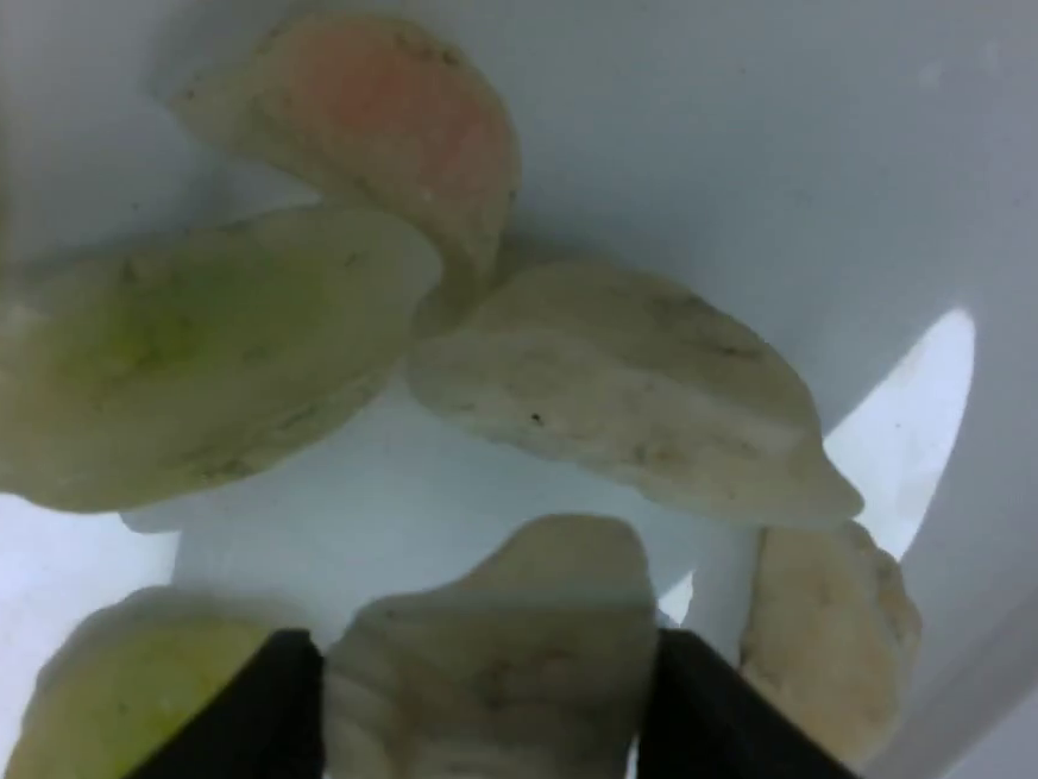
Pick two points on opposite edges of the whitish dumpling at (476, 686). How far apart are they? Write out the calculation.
Physical size ~ 3.2 cm
Endpoints: (326, 686), (649, 686)
Apparent size = 649 - 326 = 323 px
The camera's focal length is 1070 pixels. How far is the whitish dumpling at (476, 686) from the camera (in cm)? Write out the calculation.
Distance from the camera = focal length * physical size / apparent size = 1070 * 3.2 / 323 = 10.6 cm
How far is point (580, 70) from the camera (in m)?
0.147
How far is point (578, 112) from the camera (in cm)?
14.9
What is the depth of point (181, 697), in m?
0.143
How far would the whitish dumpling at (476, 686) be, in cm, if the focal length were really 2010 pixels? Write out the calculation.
Distance from the camera = focal length * physical size / apparent size = 2010 * 3.2 / 323 = 19.9 cm
